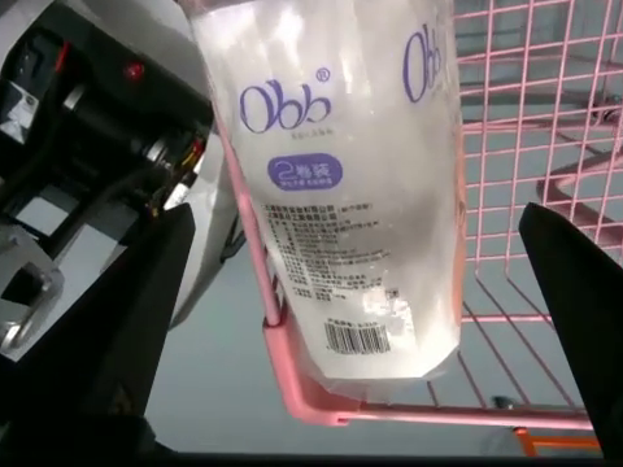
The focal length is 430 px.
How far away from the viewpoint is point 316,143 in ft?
0.426

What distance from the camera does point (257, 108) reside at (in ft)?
0.421

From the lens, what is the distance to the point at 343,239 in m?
0.145

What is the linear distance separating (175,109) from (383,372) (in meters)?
0.620

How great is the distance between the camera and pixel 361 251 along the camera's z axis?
0.482 ft

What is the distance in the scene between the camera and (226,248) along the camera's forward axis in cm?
83.0

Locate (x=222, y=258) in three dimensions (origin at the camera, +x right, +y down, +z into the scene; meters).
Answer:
(-0.174, 0.050, 0.839)

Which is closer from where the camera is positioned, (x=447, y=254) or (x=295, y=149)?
(x=295, y=149)

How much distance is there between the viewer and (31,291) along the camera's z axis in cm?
54.2

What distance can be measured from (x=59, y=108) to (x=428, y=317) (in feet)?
2.460

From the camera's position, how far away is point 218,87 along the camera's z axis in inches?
5.22

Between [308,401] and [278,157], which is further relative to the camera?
[308,401]

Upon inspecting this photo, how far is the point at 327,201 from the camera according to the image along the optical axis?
13.9 centimetres

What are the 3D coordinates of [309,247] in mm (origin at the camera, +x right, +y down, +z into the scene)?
(-1, 5, 152)

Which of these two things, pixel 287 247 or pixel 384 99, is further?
pixel 287 247

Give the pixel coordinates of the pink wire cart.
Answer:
(583, 155)

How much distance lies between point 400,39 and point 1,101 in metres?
0.810

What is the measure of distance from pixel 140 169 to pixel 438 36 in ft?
2.317
